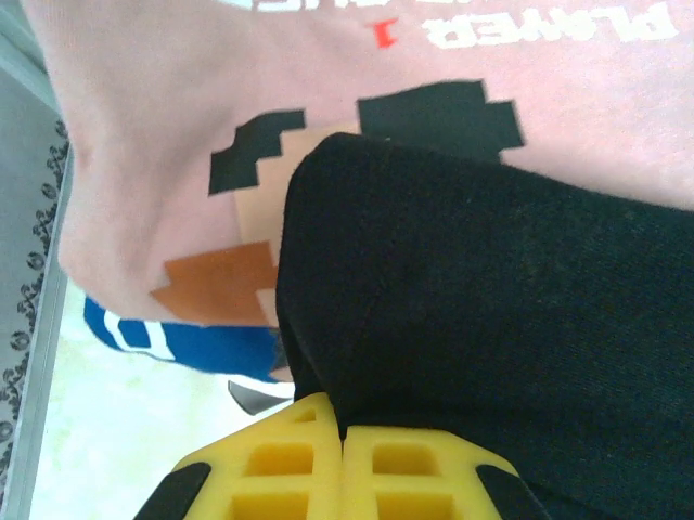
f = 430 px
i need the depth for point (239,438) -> I'd say 7.2 cm.
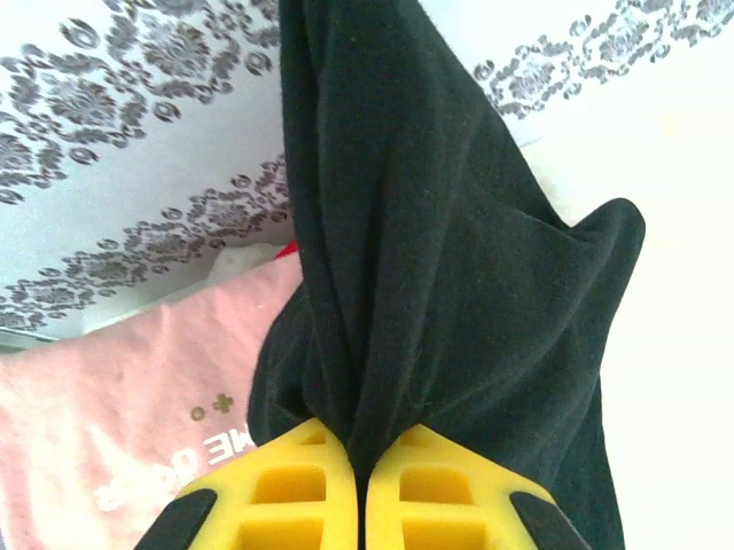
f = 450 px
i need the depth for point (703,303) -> I'd say 28.9 cm.
